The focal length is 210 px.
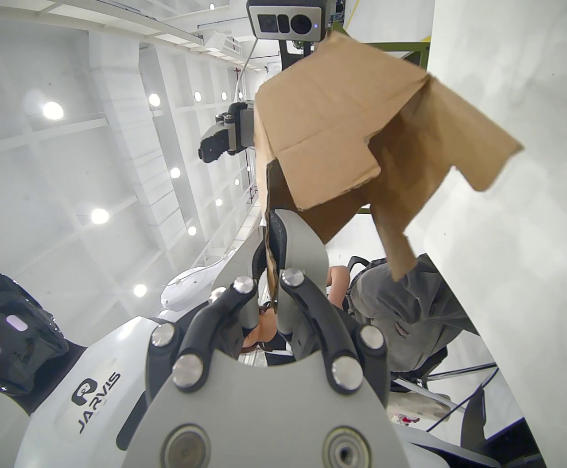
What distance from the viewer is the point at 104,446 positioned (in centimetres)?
21.7

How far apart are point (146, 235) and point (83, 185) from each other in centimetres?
148.2

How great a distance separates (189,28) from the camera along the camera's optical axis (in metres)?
4.19

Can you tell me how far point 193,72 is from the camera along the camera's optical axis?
498.1cm

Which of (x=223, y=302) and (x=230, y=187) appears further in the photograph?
(x=230, y=187)

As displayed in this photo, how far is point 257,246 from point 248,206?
24.280ft

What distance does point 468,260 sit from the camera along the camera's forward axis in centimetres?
29.3

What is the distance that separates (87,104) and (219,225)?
3.91 m

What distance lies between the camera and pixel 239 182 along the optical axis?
7.13 meters

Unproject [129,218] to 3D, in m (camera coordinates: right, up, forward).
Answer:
(-2.850, 0.159, 4.203)

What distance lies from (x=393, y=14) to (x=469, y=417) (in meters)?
2.98

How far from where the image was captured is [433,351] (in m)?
0.59

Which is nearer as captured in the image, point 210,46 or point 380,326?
point 380,326

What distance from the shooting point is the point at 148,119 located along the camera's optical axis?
4.13m

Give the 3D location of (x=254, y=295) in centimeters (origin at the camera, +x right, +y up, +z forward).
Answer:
(-0.7, -2.7, 8.4)

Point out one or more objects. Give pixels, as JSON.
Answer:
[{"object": "carton", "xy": [328, 124]}]

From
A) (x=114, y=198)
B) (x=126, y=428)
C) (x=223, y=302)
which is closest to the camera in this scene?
(x=223, y=302)

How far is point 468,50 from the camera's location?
0.857 ft
